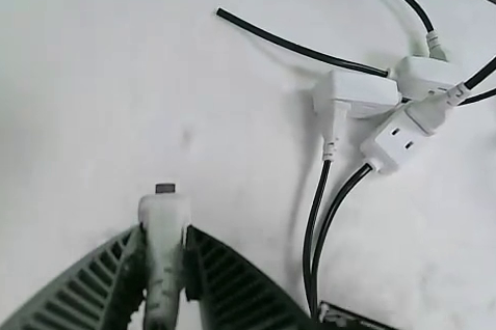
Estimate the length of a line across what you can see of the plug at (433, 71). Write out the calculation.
Physical size ≈ 4.2 cm
Edge pixels: (398, 83), (454, 65)
Apparent size = √((454 − 398)² + (83 − 65)²) = 59 px
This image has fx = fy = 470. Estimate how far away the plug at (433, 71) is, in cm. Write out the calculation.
Distance = focal length × physical size ÷ apparent size = 470 × 4.2 ÷ 59 = 33.5 cm
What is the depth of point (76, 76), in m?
0.309
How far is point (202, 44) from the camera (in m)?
0.325
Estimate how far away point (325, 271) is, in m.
0.276
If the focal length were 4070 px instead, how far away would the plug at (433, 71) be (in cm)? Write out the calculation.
Distance = focal length × physical size ÷ apparent size = 4070 × 4.2 ÷ 59 = 289.7 cm
